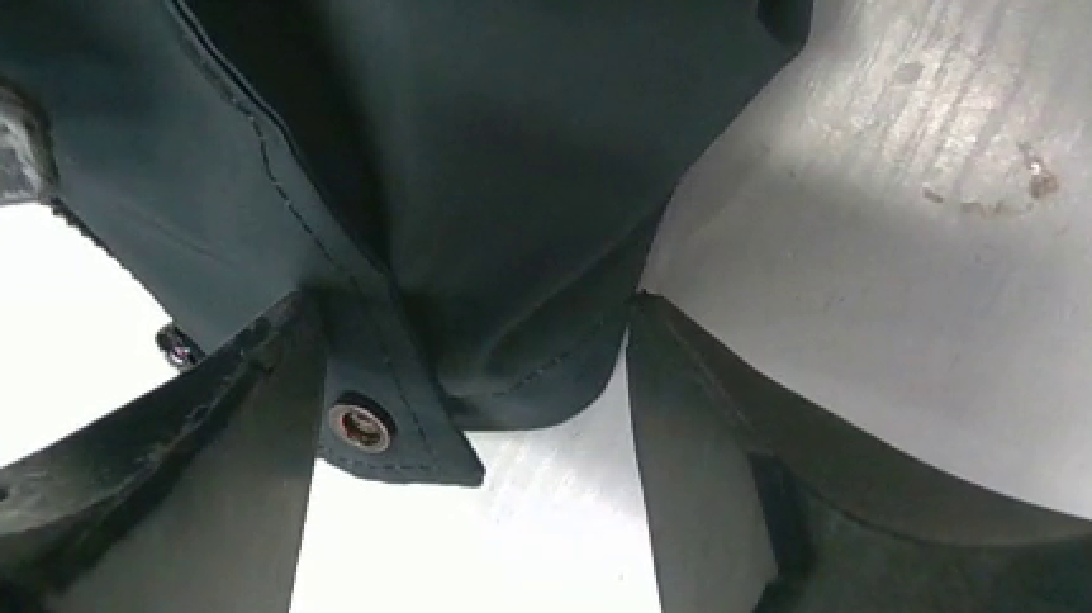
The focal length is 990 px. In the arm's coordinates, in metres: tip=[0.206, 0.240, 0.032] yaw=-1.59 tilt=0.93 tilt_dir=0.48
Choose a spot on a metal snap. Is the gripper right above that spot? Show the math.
Metal snap: pixel (355, 426)
Going straight down, the gripper lands at: (475, 318)
Gap right in the image ≈ -0.017 m
Gap up in the image ≈ -0.017 m
Image right, in the arm's axes = (cos(yaw), sin(yaw)) = (cos(-1.59), sin(-1.59)) = (-0.019, -1.000)
Image up, in the arm's axes = (-sin(yaw), cos(yaw)) = (1.000, -0.019)
Move = gap right × image right + gap up × image up = -0.017 × (-0.019, -1.000) + (-0.017) × (1.000, -0.019) = (-0.017, 0.017) m
Goal = tip + move = (0.206, 0.240) + (-0.017, 0.017) = (0.189, 0.257) m
Distance to move = √((-0.017)² + 0.017²) = 0.024 m
Lined up (within 0.02 m)? 0.024 ≥ 0.02, so no
